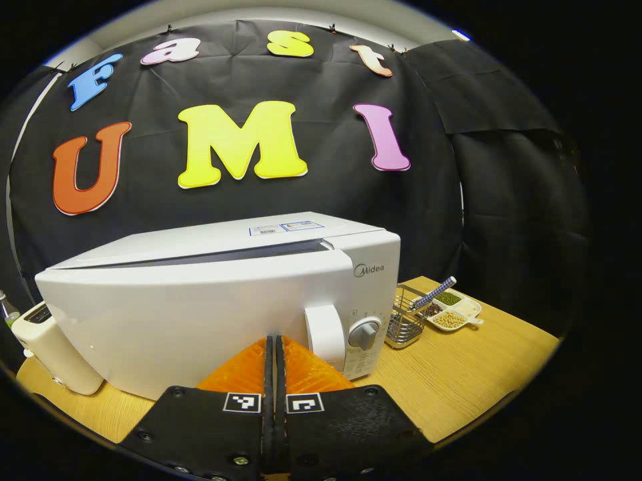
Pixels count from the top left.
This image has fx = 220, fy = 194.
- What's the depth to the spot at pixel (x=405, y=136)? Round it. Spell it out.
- Sixty-four centimetres
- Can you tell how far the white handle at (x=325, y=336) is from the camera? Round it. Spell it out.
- Thirteen centimetres
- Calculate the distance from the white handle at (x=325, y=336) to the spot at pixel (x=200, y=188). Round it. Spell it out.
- Forty-eight centimetres
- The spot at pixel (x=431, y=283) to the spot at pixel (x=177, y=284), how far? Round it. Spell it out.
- Fifty-eight centimetres
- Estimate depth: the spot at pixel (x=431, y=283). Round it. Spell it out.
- Fifty-two centimetres
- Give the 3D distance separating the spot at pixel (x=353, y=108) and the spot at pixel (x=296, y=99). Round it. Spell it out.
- Nineteen centimetres
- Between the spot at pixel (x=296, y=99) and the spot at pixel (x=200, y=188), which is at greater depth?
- The spot at pixel (x=296, y=99)
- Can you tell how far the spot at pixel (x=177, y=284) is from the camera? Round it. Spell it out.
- Eleven centimetres
